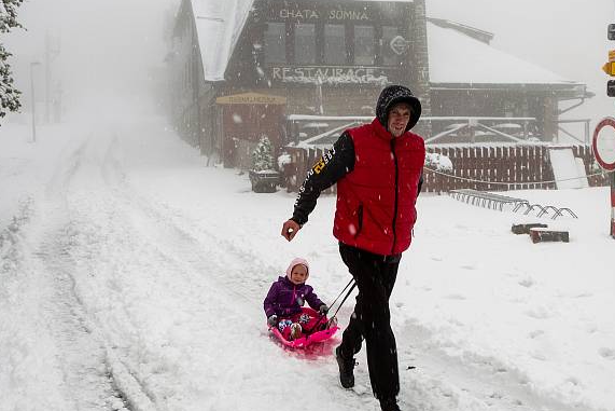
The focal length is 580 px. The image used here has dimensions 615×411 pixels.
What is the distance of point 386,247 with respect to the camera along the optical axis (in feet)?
11.9

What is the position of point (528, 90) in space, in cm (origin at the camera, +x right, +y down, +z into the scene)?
(910, -475, 2341)

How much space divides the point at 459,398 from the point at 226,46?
20864 mm

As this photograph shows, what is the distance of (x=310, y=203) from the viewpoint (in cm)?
378

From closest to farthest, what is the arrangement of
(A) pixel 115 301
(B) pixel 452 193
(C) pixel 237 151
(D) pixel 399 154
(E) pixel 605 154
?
(D) pixel 399 154 < (A) pixel 115 301 < (E) pixel 605 154 < (B) pixel 452 193 < (C) pixel 237 151

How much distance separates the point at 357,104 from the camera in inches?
912

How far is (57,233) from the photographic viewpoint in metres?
9.57

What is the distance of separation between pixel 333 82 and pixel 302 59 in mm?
1586

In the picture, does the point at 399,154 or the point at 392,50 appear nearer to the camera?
the point at 399,154

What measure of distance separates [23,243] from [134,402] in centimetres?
581

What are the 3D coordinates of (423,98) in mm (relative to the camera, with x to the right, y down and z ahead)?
(4539, -4161, 22358)

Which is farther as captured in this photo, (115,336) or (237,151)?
(237,151)

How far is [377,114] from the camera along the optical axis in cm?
368

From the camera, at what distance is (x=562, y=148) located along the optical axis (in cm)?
1498

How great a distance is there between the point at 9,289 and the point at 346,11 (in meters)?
19.3

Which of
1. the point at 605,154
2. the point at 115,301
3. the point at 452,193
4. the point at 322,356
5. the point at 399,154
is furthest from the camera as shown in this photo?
the point at 452,193

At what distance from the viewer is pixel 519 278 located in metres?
6.49

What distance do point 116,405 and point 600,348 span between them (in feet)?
11.8

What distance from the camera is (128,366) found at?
175 inches

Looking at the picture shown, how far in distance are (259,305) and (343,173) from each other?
263 centimetres

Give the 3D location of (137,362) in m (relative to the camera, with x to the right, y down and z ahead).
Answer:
(-1.27, 1.17, 4.51)

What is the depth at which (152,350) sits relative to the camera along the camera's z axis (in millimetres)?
4685

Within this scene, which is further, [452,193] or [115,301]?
[452,193]
